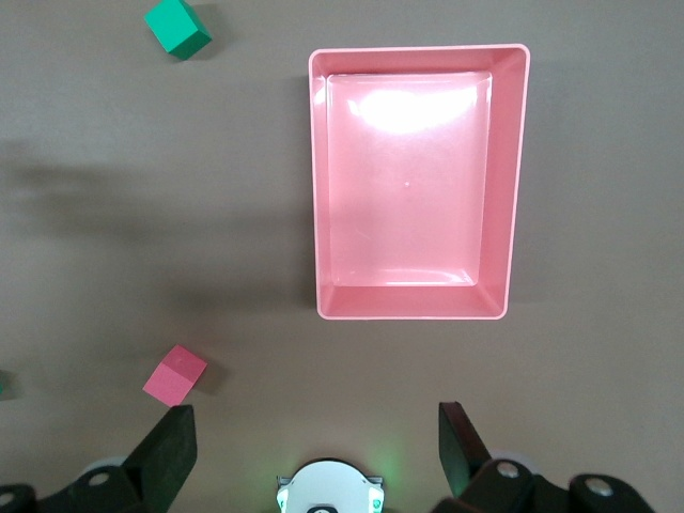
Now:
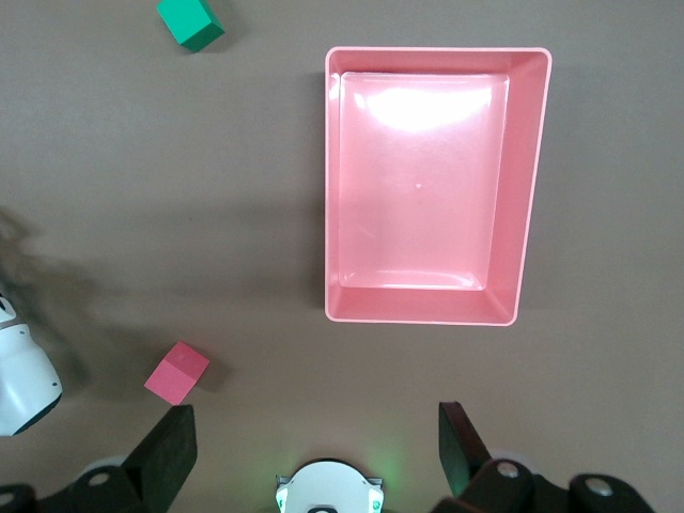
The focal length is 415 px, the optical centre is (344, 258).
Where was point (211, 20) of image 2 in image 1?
[197, 28]
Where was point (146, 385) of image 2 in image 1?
[145, 388]
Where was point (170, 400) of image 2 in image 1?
[168, 402]
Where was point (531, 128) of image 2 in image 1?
[514, 123]
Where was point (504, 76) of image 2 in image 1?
[487, 73]
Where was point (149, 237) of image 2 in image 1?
[144, 243]
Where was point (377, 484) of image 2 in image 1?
[378, 483]
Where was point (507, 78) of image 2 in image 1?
[489, 75]
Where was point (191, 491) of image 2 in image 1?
[193, 494]
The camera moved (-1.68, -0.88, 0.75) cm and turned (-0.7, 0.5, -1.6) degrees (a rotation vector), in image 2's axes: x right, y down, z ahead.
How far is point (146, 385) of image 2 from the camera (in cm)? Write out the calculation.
Match in image 1: (145, 388)
Lens distortion: small
With the camera's turn undone = (145, 388) rotated by (0.7, -0.5, 1.6) degrees = (138, 377)
Parallax in x = 138 − 146 = -8 px, too small to triangulate
Depth by eye ≈ 61.8 cm
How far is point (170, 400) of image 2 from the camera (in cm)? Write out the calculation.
Match in image 1: (168, 402)
Lens distortion: small
With the camera's turn undone = (168, 402) rotated by (0.7, -0.5, 1.6) degrees = (161, 392)
Parallax in x = 161 − 170 = -9 px, too small to triangulate
Depth by eye ≈ 62.3 cm
